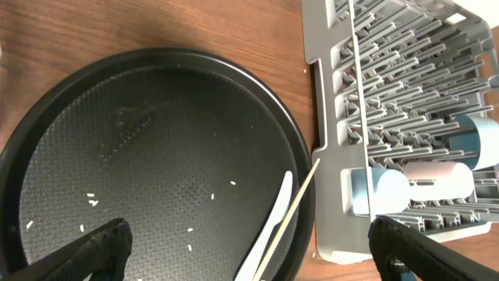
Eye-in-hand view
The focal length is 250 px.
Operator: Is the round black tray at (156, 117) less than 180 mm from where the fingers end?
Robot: no
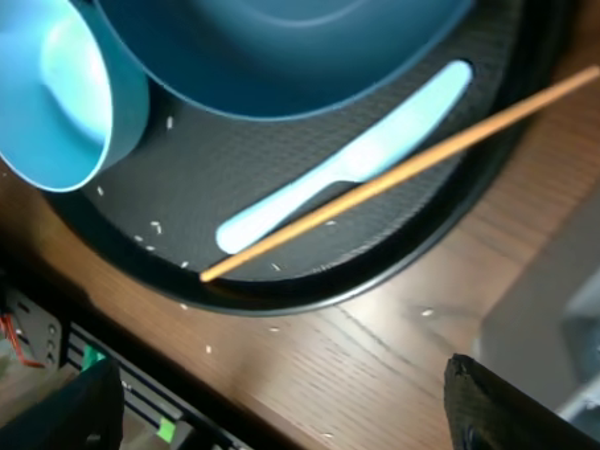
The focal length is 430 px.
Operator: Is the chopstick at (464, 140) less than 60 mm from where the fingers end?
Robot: no
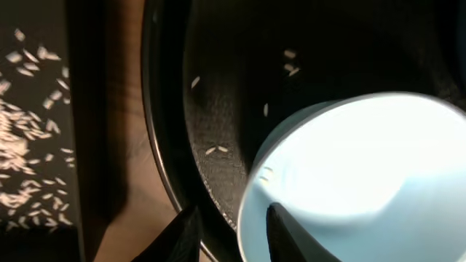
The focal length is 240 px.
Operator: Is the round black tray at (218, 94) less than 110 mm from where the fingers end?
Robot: yes
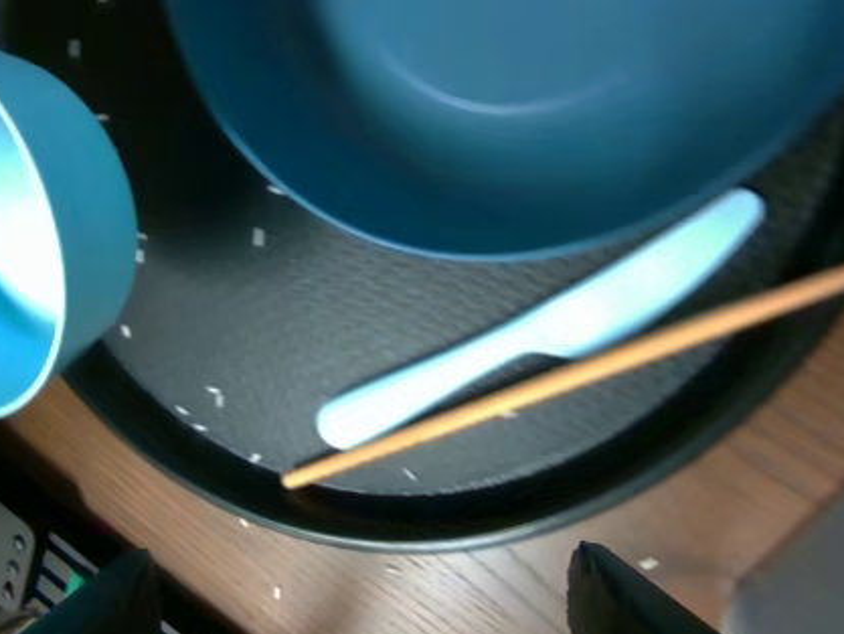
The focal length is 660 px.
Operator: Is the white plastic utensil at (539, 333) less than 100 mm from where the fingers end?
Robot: no
